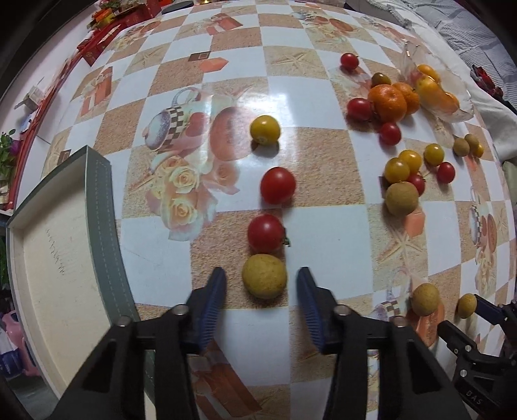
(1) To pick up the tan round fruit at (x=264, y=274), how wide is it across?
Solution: Approx. 26 millimeters.
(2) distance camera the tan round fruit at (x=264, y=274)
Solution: Approx. 105 millimeters.
